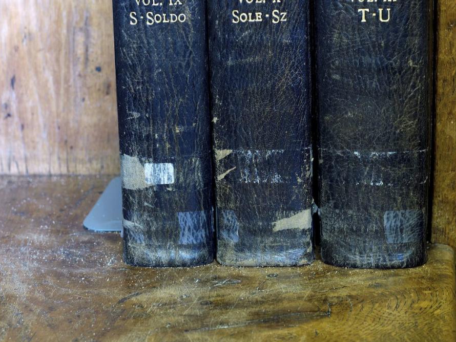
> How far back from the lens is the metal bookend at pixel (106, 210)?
Somewhere near 77.8 cm.
